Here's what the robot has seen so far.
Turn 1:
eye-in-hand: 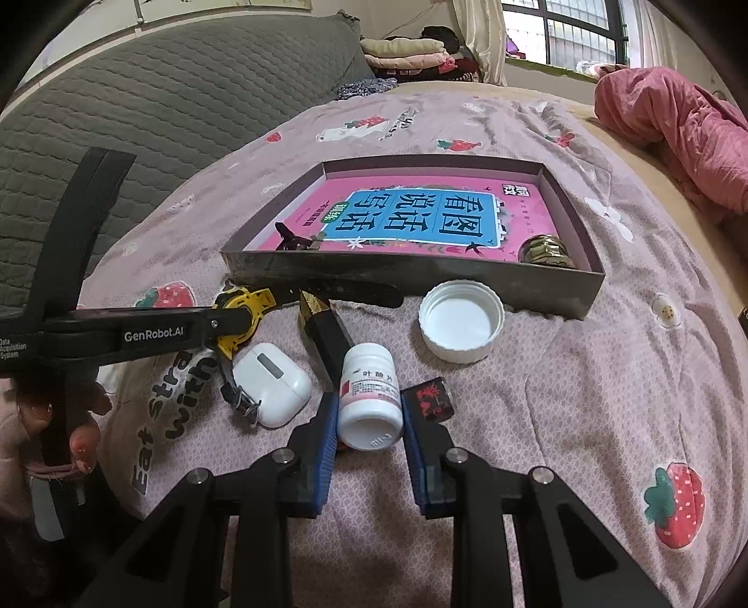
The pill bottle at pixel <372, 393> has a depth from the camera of 4 inches.
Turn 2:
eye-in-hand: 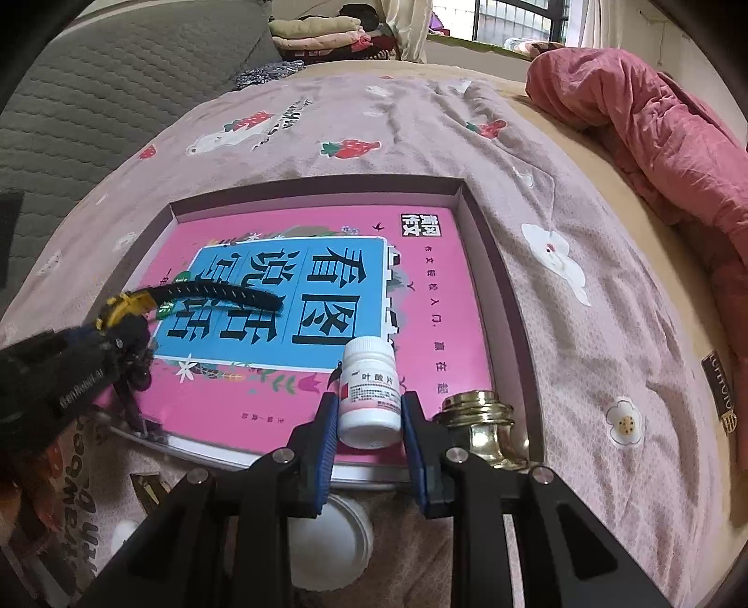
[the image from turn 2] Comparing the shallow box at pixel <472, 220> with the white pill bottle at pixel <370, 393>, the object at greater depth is the shallow box.
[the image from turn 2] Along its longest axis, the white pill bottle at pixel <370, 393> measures 2 inches.
